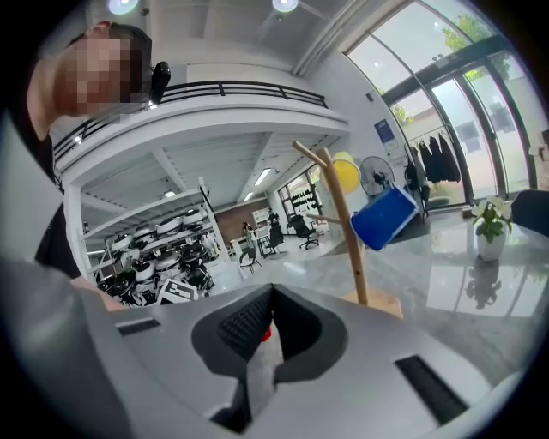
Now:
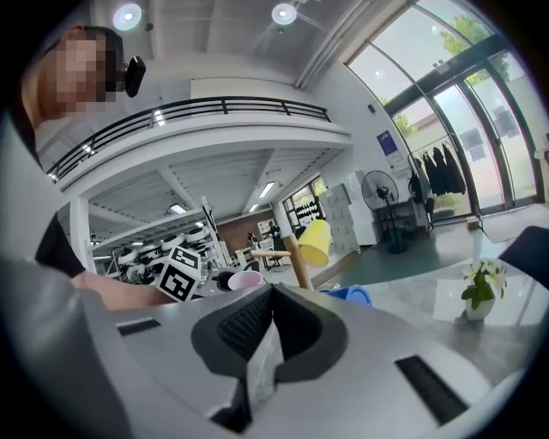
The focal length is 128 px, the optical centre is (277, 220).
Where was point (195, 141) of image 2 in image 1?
[192, 121]
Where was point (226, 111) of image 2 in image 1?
[223, 94]
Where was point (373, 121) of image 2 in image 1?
[371, 109]
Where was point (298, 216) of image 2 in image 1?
[293, 205]
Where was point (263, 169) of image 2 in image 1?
[260, 155]
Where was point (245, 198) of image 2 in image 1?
[241, 185]
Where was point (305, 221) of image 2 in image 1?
[301, 210]
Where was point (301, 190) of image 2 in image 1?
[296, 180]
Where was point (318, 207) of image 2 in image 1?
[314, 195]
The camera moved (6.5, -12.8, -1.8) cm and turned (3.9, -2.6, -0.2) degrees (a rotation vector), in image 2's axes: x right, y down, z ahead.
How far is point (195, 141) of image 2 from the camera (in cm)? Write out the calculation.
In image 1: (192, 121)
Lens distortion: too large to triangulate
Estimated depth ≈ 136.2 cm
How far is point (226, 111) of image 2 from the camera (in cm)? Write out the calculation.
In image 1: (223, 94)
Lens distortion: too large to triangulate
Estimated depth ≈ 178.0 cm
